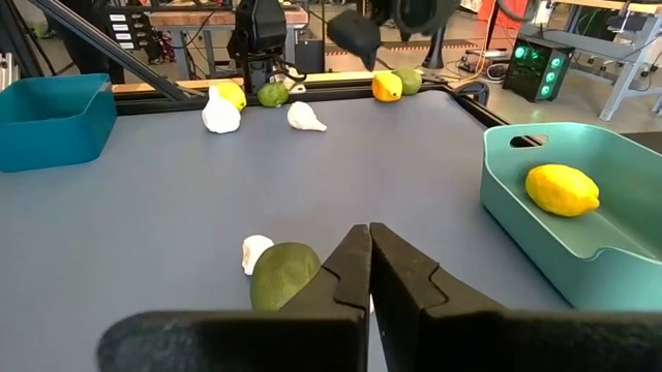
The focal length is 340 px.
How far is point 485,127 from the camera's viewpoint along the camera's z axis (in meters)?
0.54

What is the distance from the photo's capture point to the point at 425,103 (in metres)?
0.63

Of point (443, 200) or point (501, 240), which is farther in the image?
point (443, 200)

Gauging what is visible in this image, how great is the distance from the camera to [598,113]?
3.03m

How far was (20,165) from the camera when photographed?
1.352ft

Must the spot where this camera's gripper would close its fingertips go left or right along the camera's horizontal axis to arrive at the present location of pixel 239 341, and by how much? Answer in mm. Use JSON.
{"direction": "left", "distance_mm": 20}

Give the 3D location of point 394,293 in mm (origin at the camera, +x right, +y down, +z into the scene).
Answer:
(14, 24, 74)

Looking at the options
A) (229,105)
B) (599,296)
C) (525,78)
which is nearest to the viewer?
(599,296)

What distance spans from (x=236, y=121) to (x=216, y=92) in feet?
0.21

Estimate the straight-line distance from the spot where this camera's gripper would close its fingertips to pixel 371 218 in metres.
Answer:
0.25

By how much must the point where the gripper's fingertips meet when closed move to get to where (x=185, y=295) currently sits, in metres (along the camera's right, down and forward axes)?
(-0.129, 0.071, 0.162)

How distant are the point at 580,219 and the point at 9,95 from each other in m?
0.74

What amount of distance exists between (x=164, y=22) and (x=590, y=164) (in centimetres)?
191.1

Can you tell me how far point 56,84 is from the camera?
52.3 cm

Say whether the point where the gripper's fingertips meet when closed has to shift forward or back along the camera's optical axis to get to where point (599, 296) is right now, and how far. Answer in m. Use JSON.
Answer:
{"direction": "forward", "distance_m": 0.125}

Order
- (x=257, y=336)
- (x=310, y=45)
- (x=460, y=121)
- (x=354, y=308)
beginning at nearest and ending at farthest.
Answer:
(x=257, y=336) → (x=354, y=308) → (x=460, y=121) → (x=310, y=45)

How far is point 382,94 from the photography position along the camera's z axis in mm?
607

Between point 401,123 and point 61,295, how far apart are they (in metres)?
0.48

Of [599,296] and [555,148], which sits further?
[555,148]

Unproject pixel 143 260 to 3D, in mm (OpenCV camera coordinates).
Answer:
(-170, 68, 300)

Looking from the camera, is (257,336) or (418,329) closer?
(257,336)

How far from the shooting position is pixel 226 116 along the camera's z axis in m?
0.51

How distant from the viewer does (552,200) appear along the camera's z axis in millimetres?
342

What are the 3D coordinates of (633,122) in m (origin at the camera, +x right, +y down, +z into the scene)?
(2.586, -0.541, 2.842)

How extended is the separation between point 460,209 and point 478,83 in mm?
377

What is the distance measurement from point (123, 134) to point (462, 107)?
1.878ft

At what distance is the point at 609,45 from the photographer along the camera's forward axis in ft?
9.39
